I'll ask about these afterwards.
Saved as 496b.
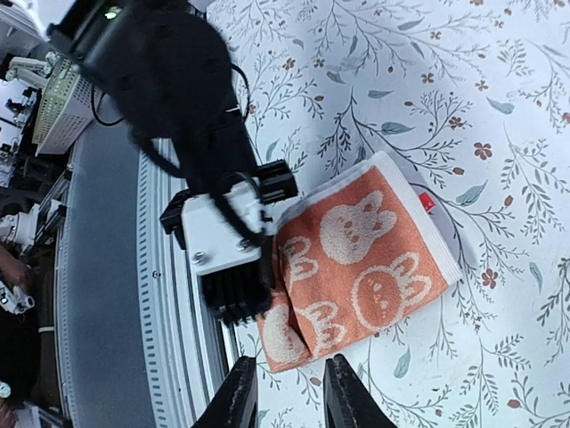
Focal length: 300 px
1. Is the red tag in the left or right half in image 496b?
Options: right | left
right
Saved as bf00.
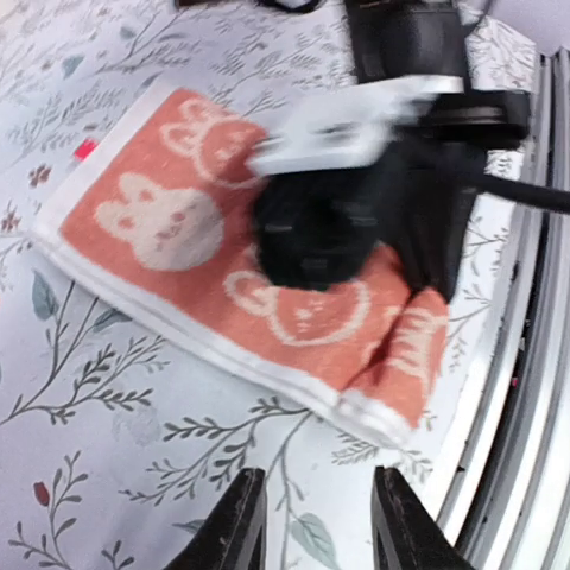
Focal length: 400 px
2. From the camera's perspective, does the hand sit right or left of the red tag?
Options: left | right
right
